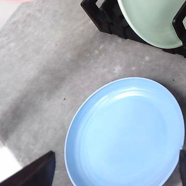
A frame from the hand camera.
(1) Tool tip moves 10cm along its heading. Still short of the blue plate at (x=125, y=139) afterwards? Write 1 for yes and 0 for no.
Solution: 1
(2) is the blue plate at (x=125, y=139) on the gripper's right side
Write 1 for yes and 0 for no.
Solution: 1
